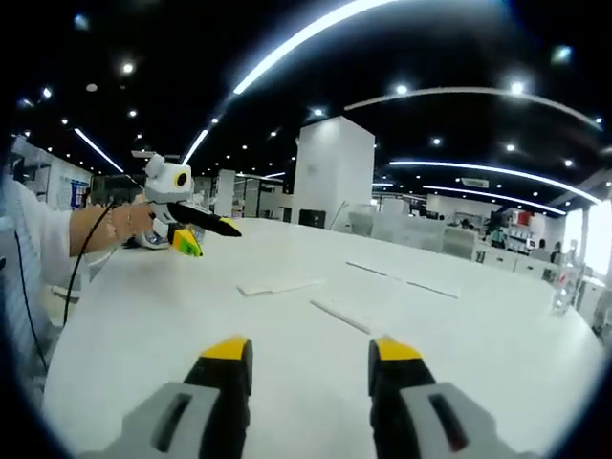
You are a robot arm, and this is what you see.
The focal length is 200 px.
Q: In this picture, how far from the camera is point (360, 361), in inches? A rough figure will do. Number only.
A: 6
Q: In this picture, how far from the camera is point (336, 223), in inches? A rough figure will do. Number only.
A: 119
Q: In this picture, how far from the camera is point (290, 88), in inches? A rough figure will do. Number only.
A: 93
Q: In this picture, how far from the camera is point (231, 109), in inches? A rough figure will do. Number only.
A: 115
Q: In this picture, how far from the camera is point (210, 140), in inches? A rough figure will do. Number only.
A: 163
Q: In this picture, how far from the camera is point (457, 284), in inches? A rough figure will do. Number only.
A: 16
